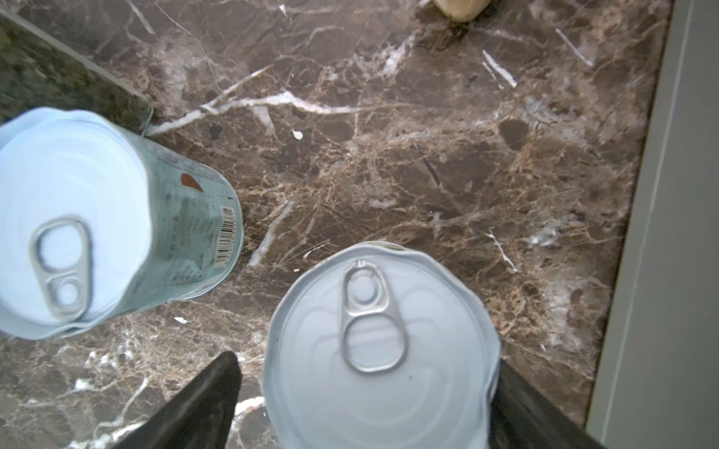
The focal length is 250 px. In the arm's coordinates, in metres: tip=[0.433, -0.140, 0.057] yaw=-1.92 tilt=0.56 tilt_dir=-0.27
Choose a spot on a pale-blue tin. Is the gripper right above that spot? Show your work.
Pale-blue tin: at (77, 217)
Going straight down, the gripper lands at: (354, 370)
Error right in the image ≈ -0.095 m
Error up in the image ≈ 0.053 m
Image right, in the arm's axes = (cos(yaw), sin(yaw)) = (cos(-1.92), sin(-1.92)) = (-0.342, -0.940)
Image up, in the arm's axes = (-sin(yaw), cos(yaw)) = (0.940, -0.342)
Move = error right × image right + error up × image up = -0.095 × (-0.342, -0.940) + 0.053 × (0.940, -0.342) = (0.082, 0.071) m
New position = tip + move = (0.433, -0.140) + (0.082, 0.071) = (0.515, -0.069) m
Length of the move = √(0.082² + 0.071²) = 0.108 m
Lined up (within 0.02 m)? 0.108 ≥ 0.02, so no
